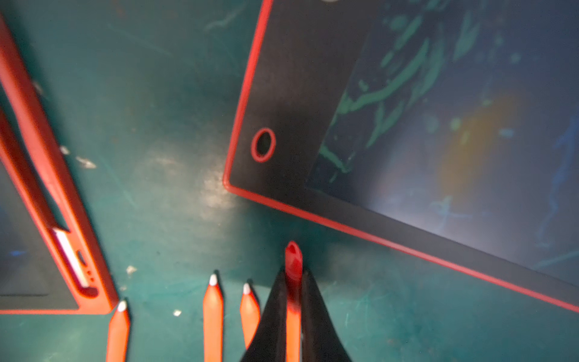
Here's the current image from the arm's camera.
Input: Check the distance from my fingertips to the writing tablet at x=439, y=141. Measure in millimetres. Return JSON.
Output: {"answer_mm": 83}
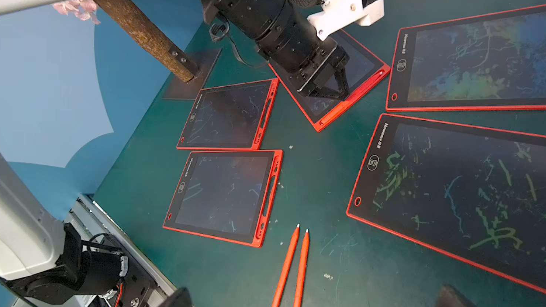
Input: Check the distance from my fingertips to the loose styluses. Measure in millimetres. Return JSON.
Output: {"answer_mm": 234}
